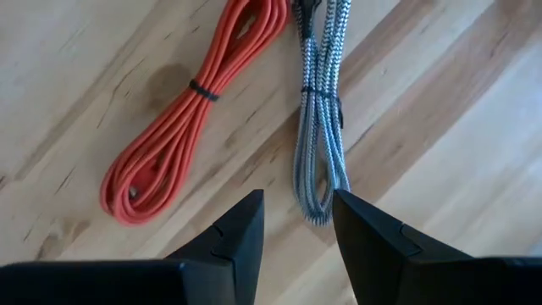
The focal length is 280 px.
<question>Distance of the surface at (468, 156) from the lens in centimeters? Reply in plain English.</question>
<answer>Estimated at 19.6 centimetres.</answer>
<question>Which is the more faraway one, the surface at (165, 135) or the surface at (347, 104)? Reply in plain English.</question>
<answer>The surface at (347, 104) is more distant.</answer>
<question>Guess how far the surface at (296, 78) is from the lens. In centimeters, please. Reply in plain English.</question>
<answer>Somewhere near 16.7 centimetres.</answer>
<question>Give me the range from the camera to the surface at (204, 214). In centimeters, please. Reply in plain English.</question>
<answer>It's 17.8 centimetres away.</answer>
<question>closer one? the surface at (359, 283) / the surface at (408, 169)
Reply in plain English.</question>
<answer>The surface at (359, 283) is in front.</answer>
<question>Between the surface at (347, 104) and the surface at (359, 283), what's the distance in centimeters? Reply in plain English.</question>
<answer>11.8 centimetres or so.</answer>
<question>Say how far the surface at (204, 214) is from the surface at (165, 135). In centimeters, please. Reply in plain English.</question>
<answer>Around 5.8 centimetres.</answer>
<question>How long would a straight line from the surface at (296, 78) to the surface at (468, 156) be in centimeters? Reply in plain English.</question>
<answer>~13.8 centimetres</answer>
